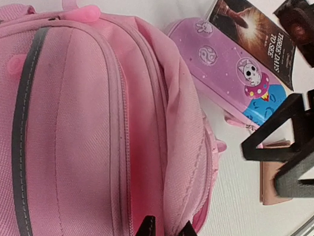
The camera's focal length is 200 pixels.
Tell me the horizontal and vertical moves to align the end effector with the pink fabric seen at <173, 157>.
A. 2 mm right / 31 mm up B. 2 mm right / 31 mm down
A.
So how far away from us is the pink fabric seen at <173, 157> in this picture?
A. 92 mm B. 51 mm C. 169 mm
A.
